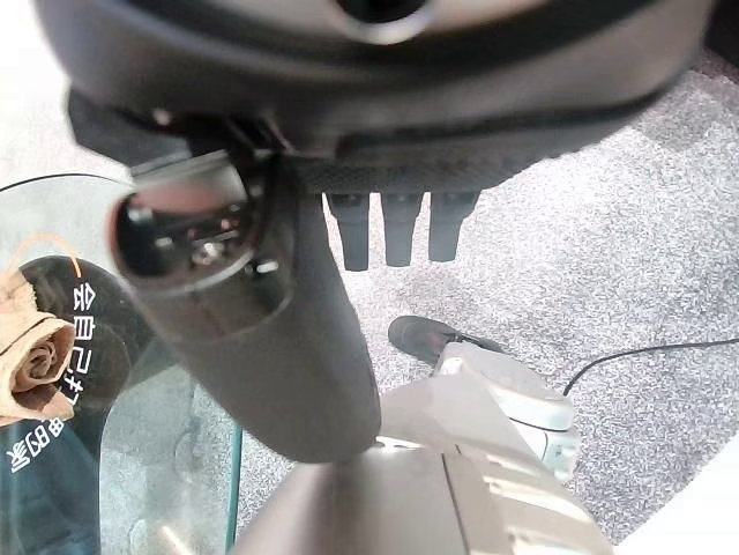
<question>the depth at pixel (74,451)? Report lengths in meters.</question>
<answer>Close to 0.363 m.</answer>
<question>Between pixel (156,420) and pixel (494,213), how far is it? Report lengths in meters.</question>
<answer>Best guess: 0.762 m.</answer>
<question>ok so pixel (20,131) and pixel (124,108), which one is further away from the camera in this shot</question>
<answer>Pixel (20,131), it's more distant.</answer>
